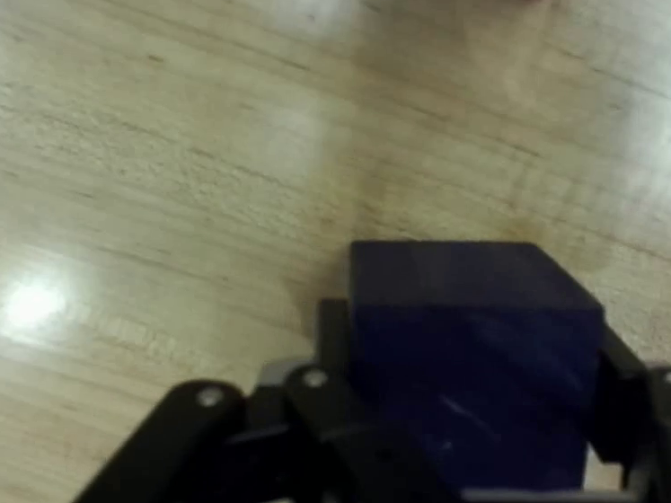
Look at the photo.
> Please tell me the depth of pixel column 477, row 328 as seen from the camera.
I'd say 0.131 meters.
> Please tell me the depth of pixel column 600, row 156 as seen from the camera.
I'd say 0.173 meters.
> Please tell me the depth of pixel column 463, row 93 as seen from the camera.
I'd say 0.170 meters.
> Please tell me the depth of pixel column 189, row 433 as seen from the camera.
I'd say 0.104 meters.
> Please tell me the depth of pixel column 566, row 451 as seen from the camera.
I'd say 0.136 meters.
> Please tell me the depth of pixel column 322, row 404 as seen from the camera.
I'd say 0.113 meters.
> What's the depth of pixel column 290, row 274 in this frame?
Approximately 0.184 meters.
